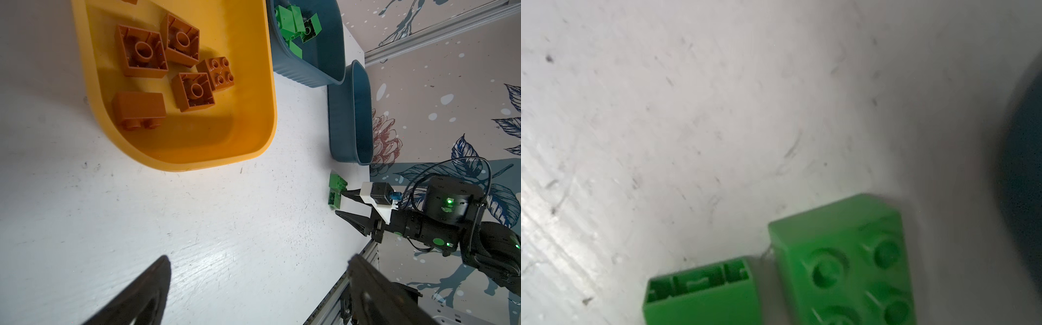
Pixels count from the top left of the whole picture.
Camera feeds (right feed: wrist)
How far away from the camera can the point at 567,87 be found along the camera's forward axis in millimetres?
81

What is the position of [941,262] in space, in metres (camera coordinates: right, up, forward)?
(0.051, -0.032, 0.122)

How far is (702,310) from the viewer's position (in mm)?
86

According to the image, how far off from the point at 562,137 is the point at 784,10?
7.0cm

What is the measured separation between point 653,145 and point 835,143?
5.4 cm

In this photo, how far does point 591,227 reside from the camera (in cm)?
8.8

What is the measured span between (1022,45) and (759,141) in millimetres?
83

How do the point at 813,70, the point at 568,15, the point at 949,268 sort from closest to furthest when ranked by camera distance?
the point at 568,15 → the point at 813,70 → the point at 949,268

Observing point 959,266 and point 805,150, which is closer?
point 805,150

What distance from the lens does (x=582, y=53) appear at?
0.268ft

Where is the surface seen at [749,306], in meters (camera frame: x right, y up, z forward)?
(-0.009, -0.038, 0.090)

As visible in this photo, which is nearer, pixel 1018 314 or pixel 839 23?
pixel 839 23

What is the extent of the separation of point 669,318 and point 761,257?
3.4 centimetres

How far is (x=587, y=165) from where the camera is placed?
3.36 inches

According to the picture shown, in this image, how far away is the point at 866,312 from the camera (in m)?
0.10

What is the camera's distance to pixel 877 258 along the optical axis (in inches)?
3.70

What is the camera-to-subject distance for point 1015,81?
119 mm

